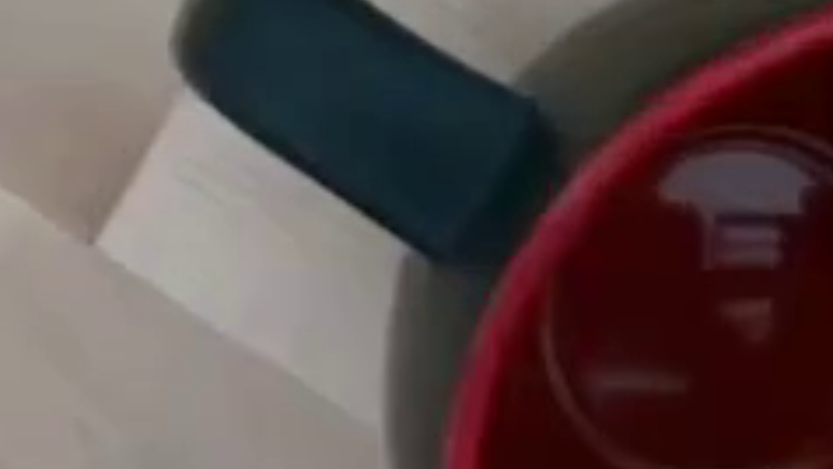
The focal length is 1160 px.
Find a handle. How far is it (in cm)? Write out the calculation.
Location: (369, 110)
Edge pixels: (311, 178), (405, 30)
Size in pixels = √((405 - 311)² + (178 - 30)²) = 175 px
True size ≈ 1.6 cm
Distance = focal length · true size / size in pixels = 1160 · 1.6 / 175 = 10.6 cm
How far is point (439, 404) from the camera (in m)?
0.10
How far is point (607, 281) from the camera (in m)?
0.18
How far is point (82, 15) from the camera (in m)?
0.20
